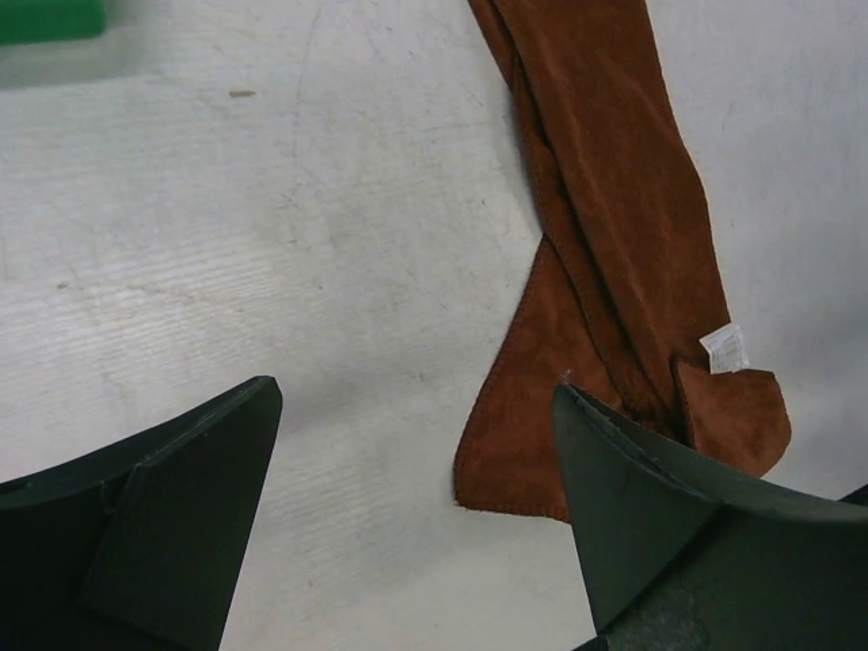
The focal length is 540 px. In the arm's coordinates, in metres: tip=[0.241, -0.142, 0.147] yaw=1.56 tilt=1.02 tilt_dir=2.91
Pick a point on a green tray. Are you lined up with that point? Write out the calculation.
Green tray: at (29, 21)
Where the gripper would land if lowered straight down: (335, 388)
Offset right in the image ≈ -0.134 m
Offset up in the image ≈ 0.148 m
Image right, in the arm's axes = (cos(yaw), sin(yaw)) = (cos(1.56), sin(1.56)) = (0.011, 1.000)
Image up, in the arm's axes = (-sin(yaw), cos(yaw)) = (-1.000, 0.011)
Move = offset right * image right + offset up * image up = -0.134 * (0.011, 1.000) + 0.148 * (-1.000, 0.011) = (-0.149, -0.132) m
New position = tip + move = (0.241, -0.142) + (-0.149, -0.132) = (0.092, -0.274) m
Distance to move = sqrt((-0.149)^2 + (-0.132)^2) = 0.199 m
Lined up (within 0.02 m)? 0.199 >= 0.02, so no
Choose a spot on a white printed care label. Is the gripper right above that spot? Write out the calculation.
White printed care label: at (724, 345)
Where the gripper would land if lowered straight down: (335, 388)
Offset right in the image ≈ 0.230 m
Offset up in the image ≈ 0.028 m
Image right, in the arm's axes = (cos(yaw), sin(yaw)) = (cos(1.56), sin(1.56)) = (0.011, 1.000)
Image up, in the arm's axes = (-sin(yaw), cos(yaw)) = (-1.000, 0.011)
Move = offset right * image right + offset up * image up = 0.230 * (0.011, 1.000) + 0.028 * (-1.000, 0.011) = (-0.025, 0.230) m
New position = tip + move = (0.241, -0.142) + (-0.025, 0.230) = (0.216, 0.088) m
Distance to move = sqrt((-0.025)^2 + 0.230^2) = 0.231 m
Lined up (within 0.02 m)? 0.231 >= 0.02, so no
